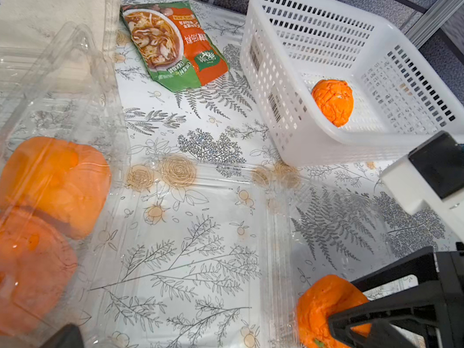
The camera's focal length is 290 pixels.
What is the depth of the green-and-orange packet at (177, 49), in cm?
39.8
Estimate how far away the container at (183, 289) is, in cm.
27.1
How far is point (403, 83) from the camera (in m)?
0.517
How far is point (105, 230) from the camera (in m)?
0.249
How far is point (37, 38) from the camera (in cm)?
26.8
